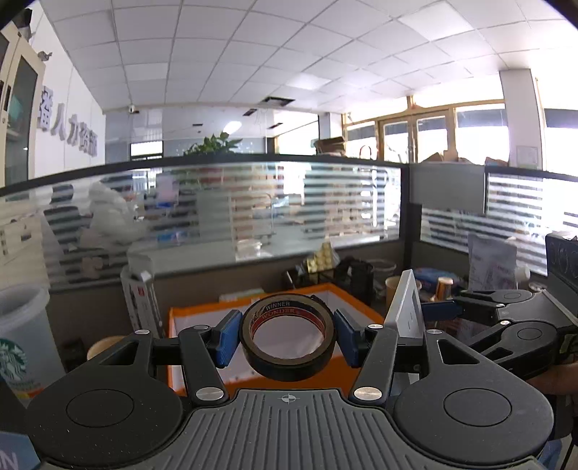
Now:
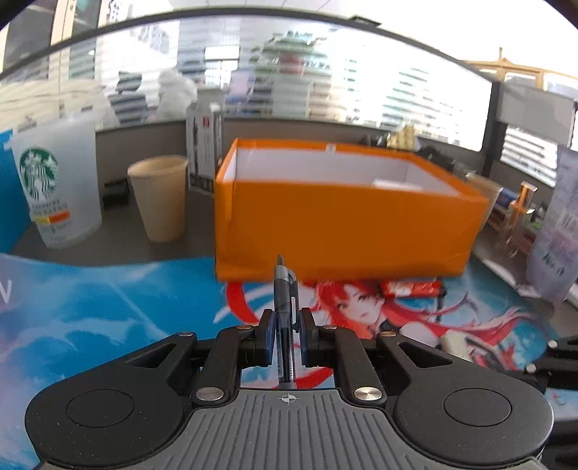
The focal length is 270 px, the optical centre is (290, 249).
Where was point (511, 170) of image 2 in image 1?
[430, 248]
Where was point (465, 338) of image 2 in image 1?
hidden
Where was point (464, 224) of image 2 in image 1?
hidden
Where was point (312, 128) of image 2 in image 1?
[236, 272]
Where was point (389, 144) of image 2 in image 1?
[309, 268]
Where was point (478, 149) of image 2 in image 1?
[396, 237]
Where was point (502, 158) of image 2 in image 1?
[421, 238]
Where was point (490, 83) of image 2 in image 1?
[398, 169]
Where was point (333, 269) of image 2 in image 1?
hidden
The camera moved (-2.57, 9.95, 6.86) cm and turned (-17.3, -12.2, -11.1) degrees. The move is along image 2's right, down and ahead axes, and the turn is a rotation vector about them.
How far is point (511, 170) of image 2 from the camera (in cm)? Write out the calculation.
Same point in image 1: (430, 248)
Lens distortion: too large to triangulate
Depth ≈ 49.6 cm
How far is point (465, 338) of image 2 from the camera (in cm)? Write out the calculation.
Same point in image 1: hidden, so can't triangulate
Depth ≈ 20.8 cm
